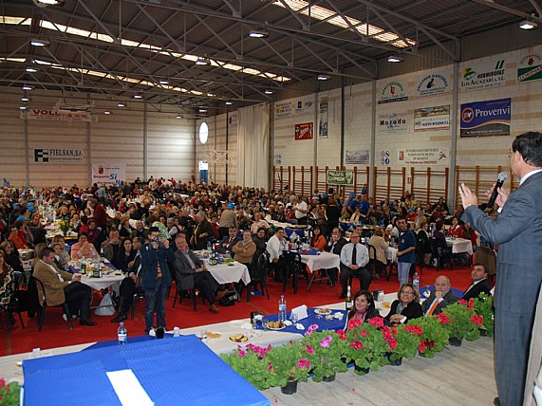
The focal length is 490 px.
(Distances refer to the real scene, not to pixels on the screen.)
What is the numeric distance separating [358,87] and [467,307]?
15862mm

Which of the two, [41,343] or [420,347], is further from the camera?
[41,343]

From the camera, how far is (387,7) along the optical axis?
42.5 feet

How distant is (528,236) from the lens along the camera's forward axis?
231cm

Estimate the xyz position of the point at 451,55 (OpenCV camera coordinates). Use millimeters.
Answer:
(5543, -4537, 15193)

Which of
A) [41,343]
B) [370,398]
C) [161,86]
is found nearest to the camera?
[370,398]

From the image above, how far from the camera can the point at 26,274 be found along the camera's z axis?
26.4ft

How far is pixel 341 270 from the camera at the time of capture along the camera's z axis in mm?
8947

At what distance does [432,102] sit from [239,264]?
10.9 meters

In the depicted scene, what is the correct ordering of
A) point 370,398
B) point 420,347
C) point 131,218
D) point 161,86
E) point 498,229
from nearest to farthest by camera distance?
point 498,229, point 370,398, point 420,347, point 131,218, point 161,86

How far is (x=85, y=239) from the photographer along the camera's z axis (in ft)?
30.0

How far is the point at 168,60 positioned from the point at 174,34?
438 centimetres

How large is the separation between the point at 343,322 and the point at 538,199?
3.52m

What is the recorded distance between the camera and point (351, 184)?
1996 centimetres

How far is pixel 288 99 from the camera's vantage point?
24.3 m

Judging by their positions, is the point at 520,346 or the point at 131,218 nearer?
the point at 520,346

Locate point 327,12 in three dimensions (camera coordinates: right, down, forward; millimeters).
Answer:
(1624, -5429, 14095)

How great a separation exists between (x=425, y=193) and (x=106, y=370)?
1628 cm

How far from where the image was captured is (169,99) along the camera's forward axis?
31181 mm

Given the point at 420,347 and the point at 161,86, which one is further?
the point at 161,86

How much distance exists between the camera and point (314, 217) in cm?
1402

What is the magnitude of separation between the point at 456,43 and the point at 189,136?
21.5m

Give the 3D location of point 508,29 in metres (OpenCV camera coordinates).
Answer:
(6.69, -4.88, 13.93)
